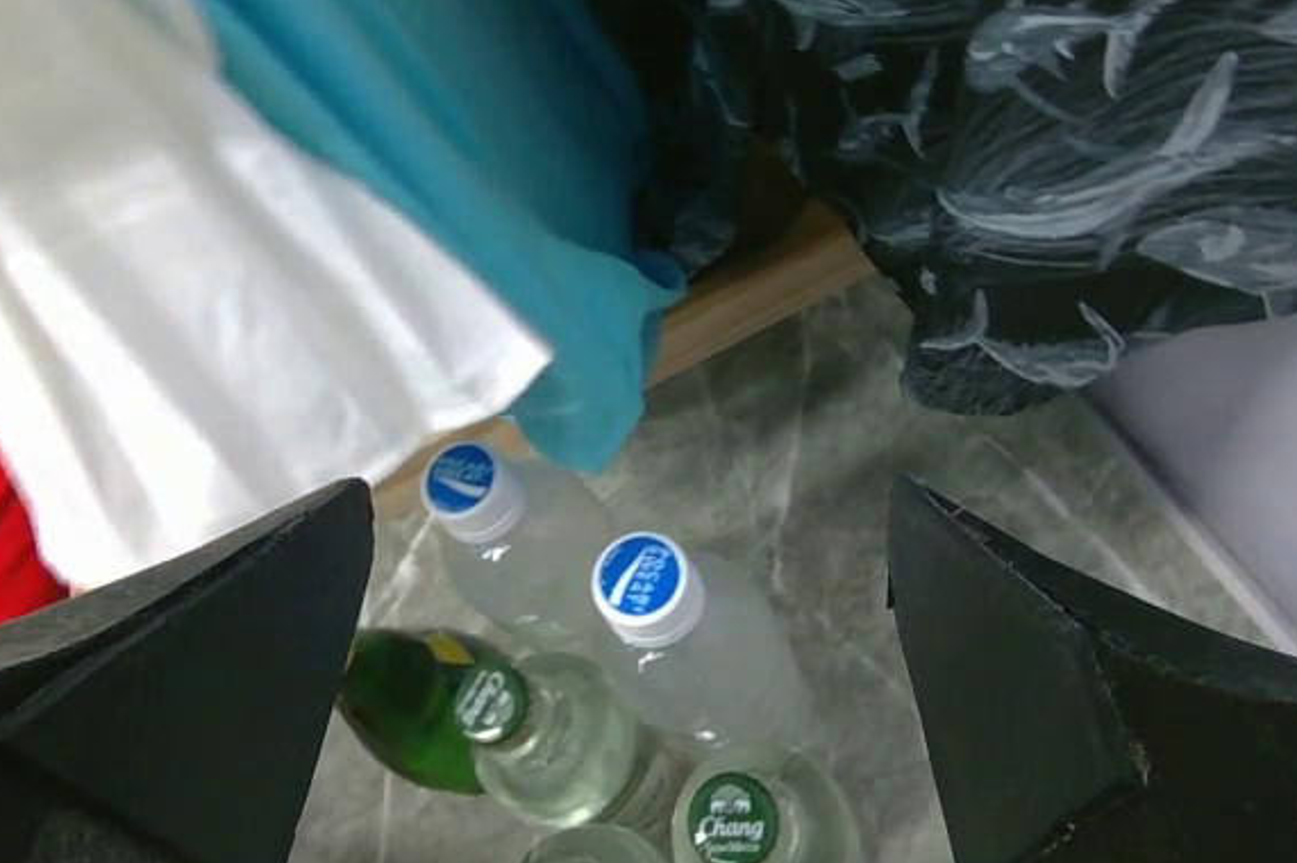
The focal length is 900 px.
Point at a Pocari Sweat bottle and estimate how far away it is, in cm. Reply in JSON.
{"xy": [696, 652], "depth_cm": 28.2}
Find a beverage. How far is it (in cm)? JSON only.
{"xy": [766, 839], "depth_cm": 25.5}
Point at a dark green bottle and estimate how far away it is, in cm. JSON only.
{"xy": [403, 675], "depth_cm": 34.0}
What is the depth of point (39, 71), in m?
0.144
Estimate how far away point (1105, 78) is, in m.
0.238
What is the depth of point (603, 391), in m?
0.277
